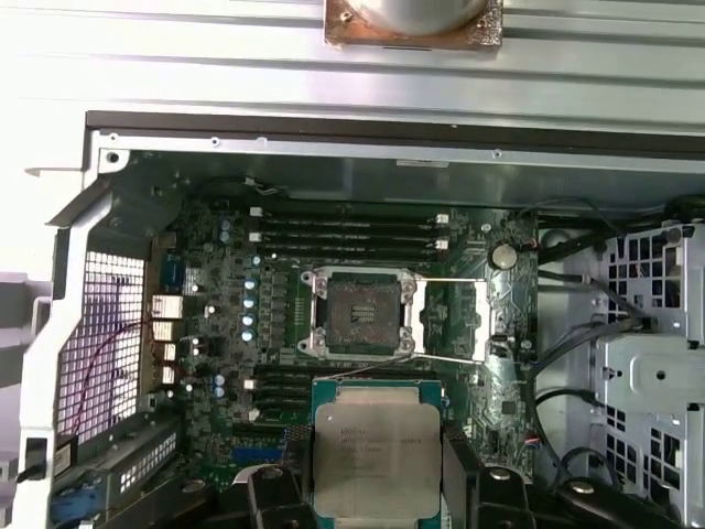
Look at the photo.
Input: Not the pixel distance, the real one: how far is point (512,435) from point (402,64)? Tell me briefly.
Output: About 33.2 cm apart.
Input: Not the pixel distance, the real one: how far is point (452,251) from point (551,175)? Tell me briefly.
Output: About 13.0 cm apart.
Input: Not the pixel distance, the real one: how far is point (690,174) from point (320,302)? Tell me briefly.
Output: About 25.0 cm apart.
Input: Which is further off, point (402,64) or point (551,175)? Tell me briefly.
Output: Point (402,64) is deeper.
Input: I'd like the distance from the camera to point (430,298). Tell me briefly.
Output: Maybe 35.7 cm.
